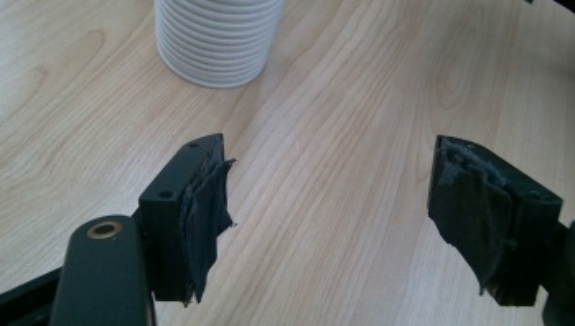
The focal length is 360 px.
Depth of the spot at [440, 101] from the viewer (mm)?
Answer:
274
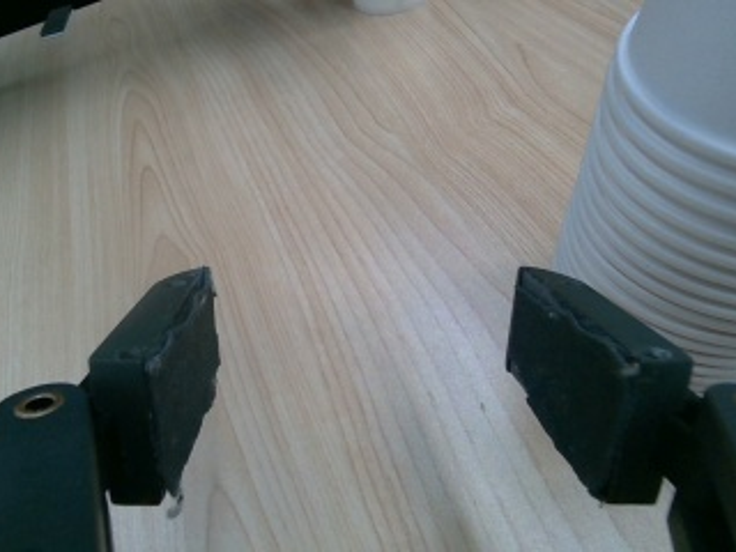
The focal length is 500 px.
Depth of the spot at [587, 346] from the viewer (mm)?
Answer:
79
